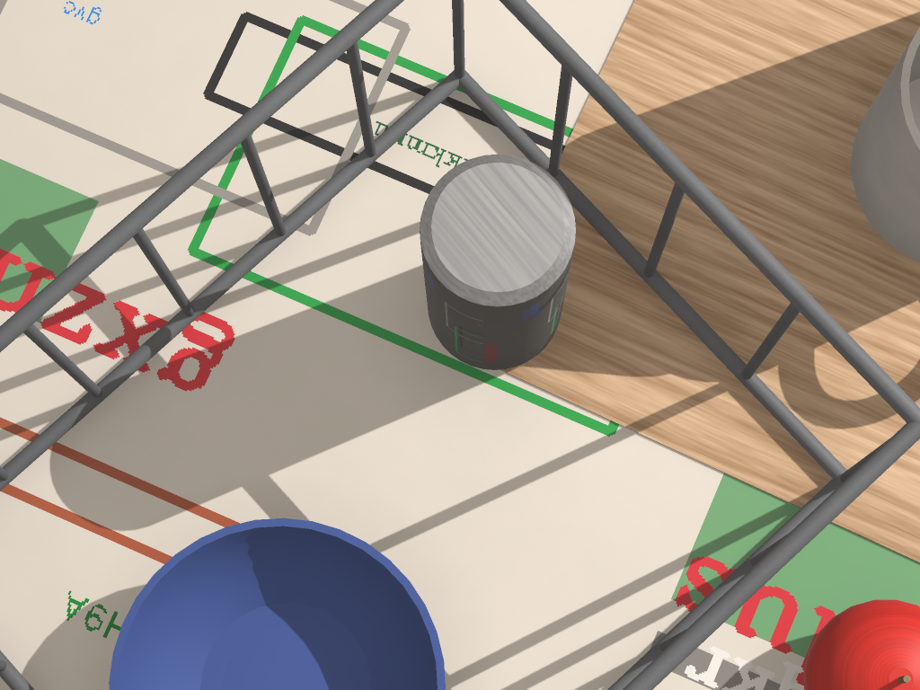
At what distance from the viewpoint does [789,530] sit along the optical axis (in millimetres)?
838

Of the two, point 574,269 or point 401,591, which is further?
point 574,269

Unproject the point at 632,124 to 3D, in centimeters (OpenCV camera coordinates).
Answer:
(5.7, -7.3, 71.5)

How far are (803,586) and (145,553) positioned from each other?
0.257m

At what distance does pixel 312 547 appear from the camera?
81.9 cm

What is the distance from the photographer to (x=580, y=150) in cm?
87.4

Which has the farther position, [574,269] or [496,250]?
[574,269]

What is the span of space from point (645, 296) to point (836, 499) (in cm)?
19.0

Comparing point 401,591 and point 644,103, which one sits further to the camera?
point 644,103

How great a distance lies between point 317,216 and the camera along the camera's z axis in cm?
87.1

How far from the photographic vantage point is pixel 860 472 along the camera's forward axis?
2.277 ft

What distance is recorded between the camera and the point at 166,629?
2.690ft

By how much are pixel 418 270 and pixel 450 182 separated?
13.6cm

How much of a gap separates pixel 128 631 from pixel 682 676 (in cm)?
21.3

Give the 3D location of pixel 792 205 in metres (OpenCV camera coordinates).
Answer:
(0.134, -0.056, 0.869)

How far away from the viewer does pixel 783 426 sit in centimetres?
84.8

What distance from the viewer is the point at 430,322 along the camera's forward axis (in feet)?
2.798

